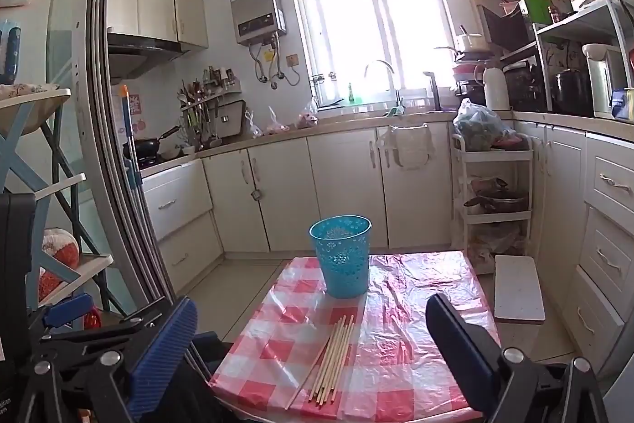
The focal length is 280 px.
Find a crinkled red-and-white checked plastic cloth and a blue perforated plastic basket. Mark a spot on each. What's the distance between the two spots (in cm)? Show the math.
Crinkled red-and-white checked plastic cloth: at (408, 352), depth ~ 42.6 cm
Blue perforated plastic basket: at (341, 255), depth ~ 57.3 cm
Gap across the image ~ 19.0 cm
Depth gap = 57.3 - 42.6 = 14.7 cm
Distance = sqrt(gap across the image**2 + depth gap**2) = sqrt(19.0**2 + 14.7**2) = 24.0 cm
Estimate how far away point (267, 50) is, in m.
1.80
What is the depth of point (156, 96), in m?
1.87
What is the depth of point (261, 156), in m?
1.56
